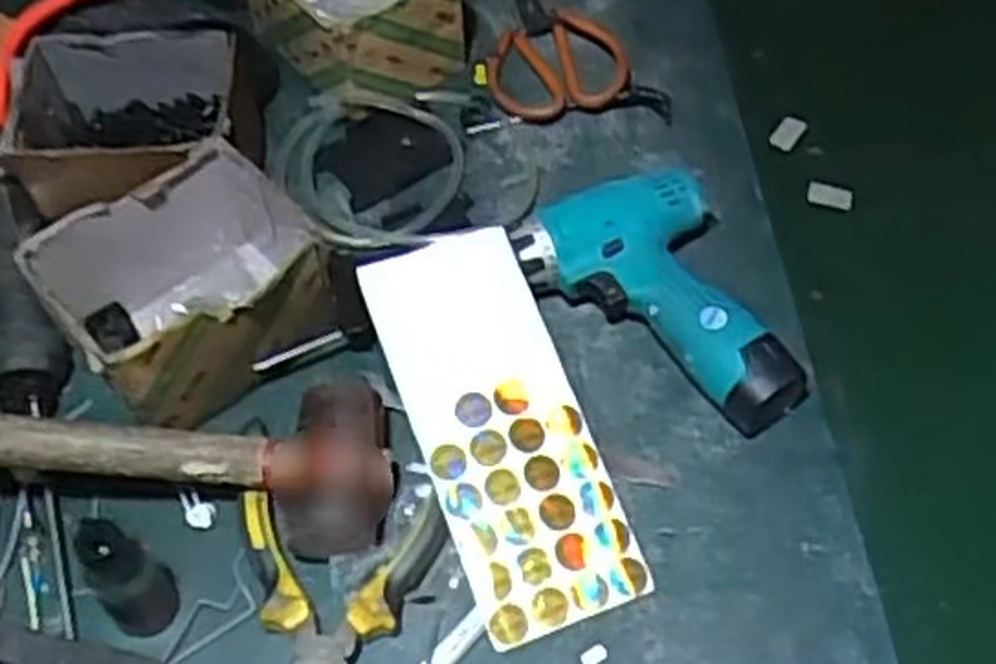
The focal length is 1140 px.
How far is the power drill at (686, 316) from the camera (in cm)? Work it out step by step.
Edge pixels: (603, 182), (747, 438)
Actual size ≈ 18.9 cm
Size in pixels = sqrt((747 - 603)^2 + (438 - 182)^2) = 294 px
Depth = focal length * actual size / size in pixels = 1140 * 18.9 / 294 = 73.3 cm
